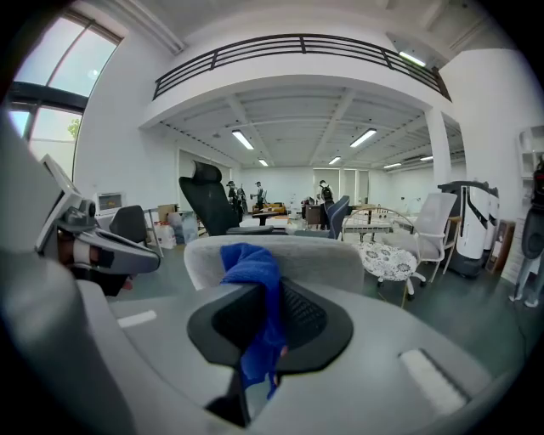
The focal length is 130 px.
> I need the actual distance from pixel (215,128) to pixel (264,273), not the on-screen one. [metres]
Best guess: 3.79 metres.
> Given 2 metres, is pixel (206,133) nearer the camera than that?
No.
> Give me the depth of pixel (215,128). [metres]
I'd say 2.74 metres.
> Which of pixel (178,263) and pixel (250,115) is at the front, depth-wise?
Going with pixel (178,263).
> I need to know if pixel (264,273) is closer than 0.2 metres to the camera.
Yes.
